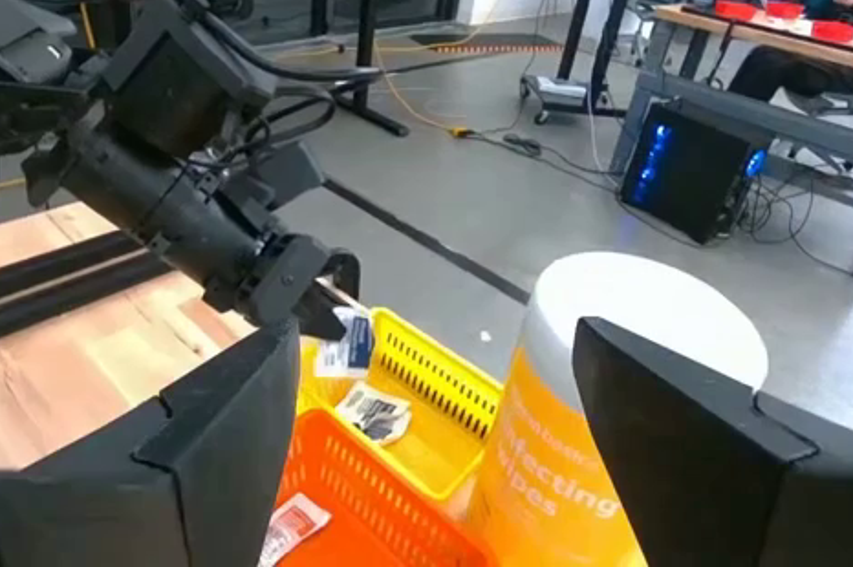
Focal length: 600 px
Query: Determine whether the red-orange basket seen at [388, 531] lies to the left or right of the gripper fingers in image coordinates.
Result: Left.
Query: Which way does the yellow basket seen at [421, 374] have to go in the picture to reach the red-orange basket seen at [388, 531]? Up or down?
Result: Down.
